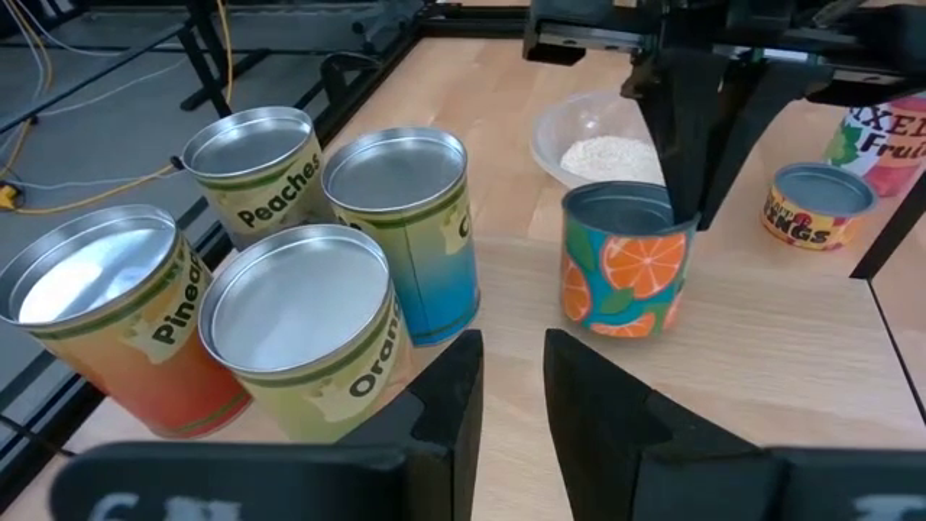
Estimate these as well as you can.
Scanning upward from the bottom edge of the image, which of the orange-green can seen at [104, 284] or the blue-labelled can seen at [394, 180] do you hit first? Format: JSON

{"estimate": "the orange-green can"}

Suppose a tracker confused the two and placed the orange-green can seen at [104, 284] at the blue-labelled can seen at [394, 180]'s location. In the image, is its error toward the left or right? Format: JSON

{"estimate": "right"}

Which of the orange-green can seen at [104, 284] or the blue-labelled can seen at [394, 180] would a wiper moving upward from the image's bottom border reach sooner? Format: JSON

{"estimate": "the orange-green can"}

